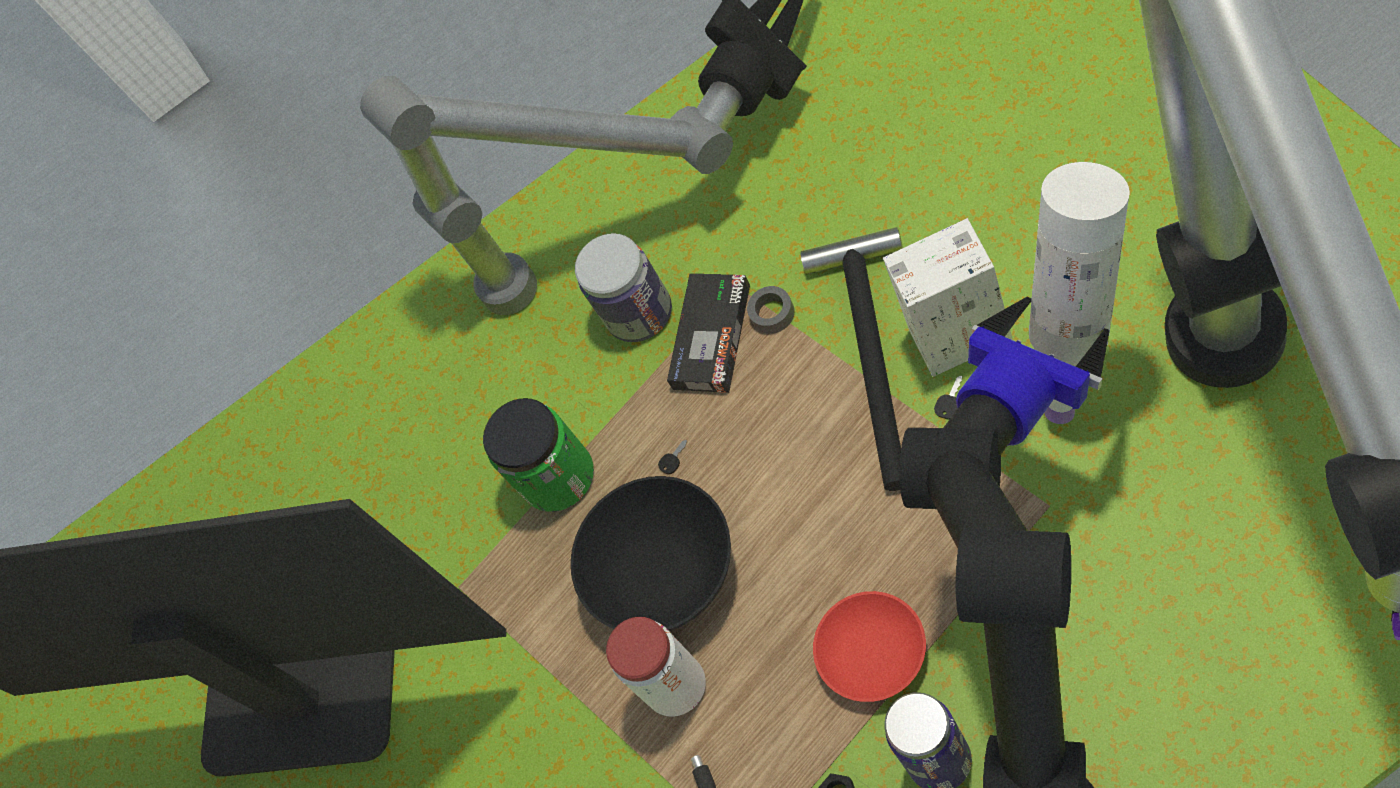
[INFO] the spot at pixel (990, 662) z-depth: 4.4 ft
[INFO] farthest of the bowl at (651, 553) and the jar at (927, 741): the bowl
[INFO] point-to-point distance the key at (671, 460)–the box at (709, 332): 0.5 ft
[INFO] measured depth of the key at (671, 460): 6.1 ft
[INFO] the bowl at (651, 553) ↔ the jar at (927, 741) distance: 1.4 ft
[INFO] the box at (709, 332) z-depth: 6.2 ft
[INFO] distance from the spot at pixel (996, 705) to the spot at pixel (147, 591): 2.5 ft
